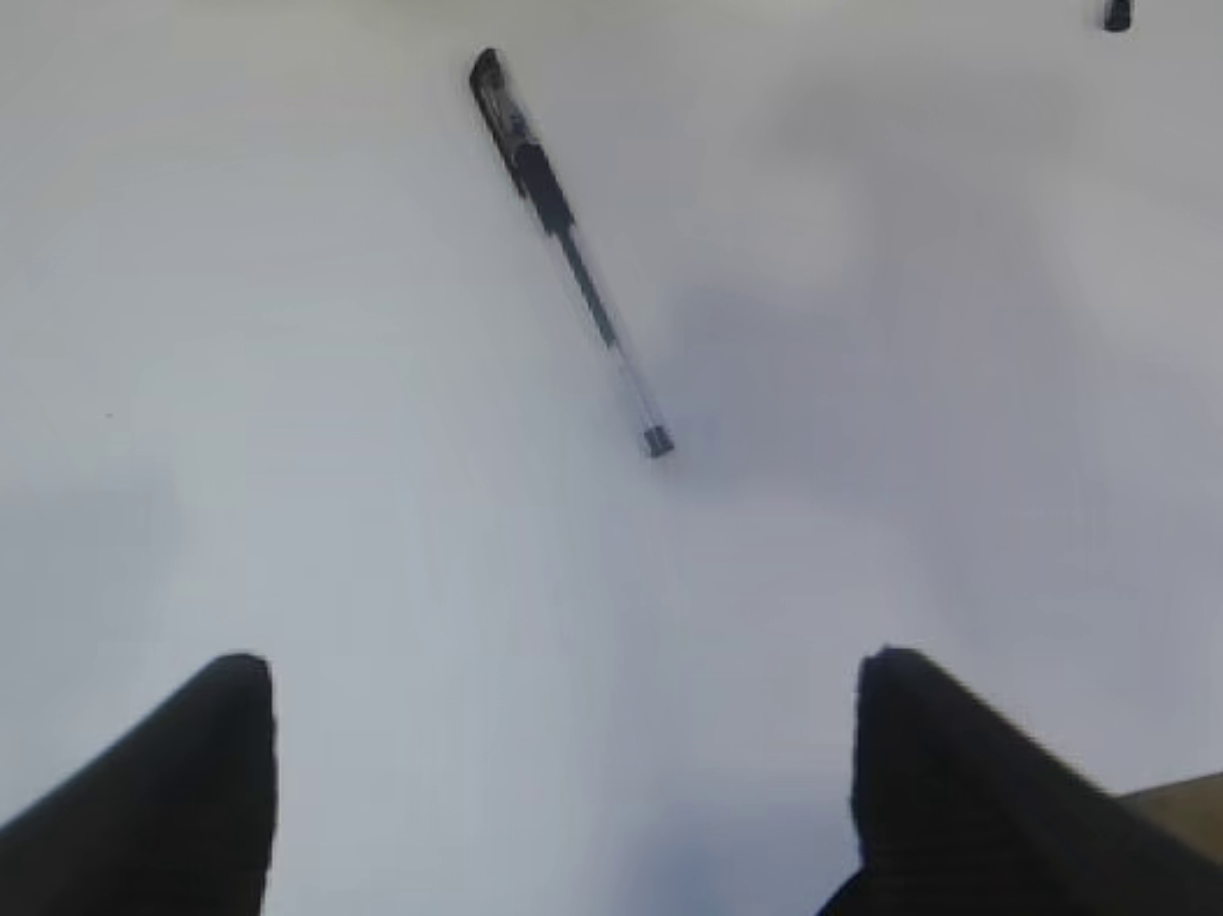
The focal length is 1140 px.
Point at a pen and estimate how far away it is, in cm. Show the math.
Pixel: (526, 161)
Edges: (476, 58), (666, 454)
Size in the image = sqrt((666 - 476)^2 + (454 - 58)^2) = 439 px
True size: about 15.0 cm
Distance = focal length * true size / size in the image = 1140 * 15.0 / 439 = 39.0 cm
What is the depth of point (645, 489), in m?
0.368
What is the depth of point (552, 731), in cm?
35.0
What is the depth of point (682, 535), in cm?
36.5
